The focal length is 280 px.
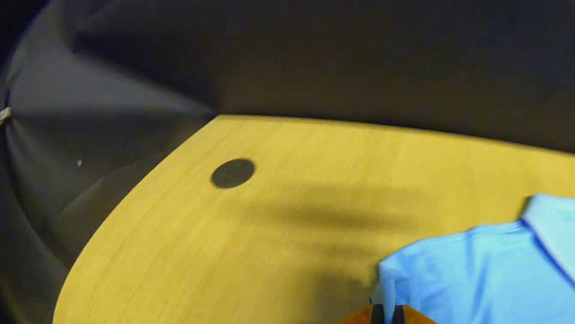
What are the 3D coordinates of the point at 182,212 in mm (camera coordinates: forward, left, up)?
(268, 113, -52)

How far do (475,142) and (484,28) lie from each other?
6.26 inches

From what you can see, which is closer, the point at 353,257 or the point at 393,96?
the point at 353,257

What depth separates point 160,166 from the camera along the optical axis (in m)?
0.363

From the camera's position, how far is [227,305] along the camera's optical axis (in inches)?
6.92

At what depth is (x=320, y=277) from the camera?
18.0cm

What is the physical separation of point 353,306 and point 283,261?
63 millimetres

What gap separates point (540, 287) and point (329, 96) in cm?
30.3

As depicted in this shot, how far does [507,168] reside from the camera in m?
0.219

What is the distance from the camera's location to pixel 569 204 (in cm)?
15.0

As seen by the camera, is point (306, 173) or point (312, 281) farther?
point (306, 173)

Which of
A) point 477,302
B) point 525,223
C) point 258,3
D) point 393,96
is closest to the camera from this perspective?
point 477,302

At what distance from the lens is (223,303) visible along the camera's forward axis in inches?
6.98

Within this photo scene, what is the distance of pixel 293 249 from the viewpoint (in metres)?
0.205

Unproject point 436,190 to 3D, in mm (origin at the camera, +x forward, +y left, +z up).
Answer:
(219, -130, -28)

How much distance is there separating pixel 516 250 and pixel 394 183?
12.9 centimetres

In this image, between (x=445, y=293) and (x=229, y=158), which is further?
(x=229, y=158)

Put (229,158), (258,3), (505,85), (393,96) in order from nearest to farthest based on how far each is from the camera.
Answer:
1. (505,85)
2. (258,3)
3. (393,96)
4. (229,158)

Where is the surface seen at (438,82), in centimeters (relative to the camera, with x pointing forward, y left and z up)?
(23.4, -13.9, 9.3)

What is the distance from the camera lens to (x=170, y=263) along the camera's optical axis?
21.7cm

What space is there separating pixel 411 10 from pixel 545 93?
160 millimetres

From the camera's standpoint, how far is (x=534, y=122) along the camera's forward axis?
20.8cm

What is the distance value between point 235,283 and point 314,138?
204mm
